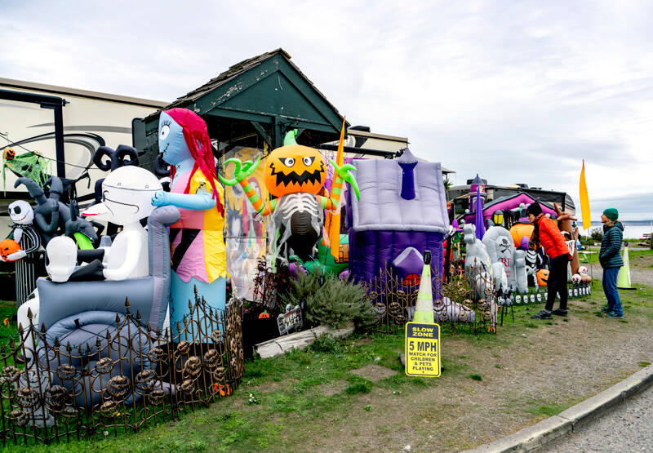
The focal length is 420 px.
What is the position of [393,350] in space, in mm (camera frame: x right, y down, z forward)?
(910, 1676, 5609)

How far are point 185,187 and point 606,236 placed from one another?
24.9 ft

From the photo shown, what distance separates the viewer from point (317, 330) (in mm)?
5852

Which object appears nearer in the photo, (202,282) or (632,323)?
(202,282)

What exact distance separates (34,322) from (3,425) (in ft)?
2.95

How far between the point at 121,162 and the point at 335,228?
11.5 ft

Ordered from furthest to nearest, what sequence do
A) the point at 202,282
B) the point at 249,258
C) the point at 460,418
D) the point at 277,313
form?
the point at 249,258 > the point at 277,313 > the point at 202,282 > the point at 460,418

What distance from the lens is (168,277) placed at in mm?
4270

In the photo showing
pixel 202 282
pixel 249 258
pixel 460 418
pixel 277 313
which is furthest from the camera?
pixel 249 258

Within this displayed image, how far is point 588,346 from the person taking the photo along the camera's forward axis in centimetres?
605

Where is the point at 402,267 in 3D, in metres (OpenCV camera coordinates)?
(1.20, 0.65, 6.61)

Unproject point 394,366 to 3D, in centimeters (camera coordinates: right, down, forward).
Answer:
(83, 171, 508)

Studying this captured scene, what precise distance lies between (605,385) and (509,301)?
12.8 feet

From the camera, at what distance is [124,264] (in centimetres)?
412

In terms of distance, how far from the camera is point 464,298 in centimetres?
717

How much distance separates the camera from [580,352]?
5.80 meters

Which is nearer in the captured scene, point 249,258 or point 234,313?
point 234,313

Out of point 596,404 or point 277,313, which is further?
point 277,313

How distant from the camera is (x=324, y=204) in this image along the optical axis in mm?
6520

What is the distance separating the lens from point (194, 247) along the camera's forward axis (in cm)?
458

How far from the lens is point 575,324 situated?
7234 mm

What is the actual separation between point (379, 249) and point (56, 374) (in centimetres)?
468

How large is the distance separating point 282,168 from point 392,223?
1.98 metres
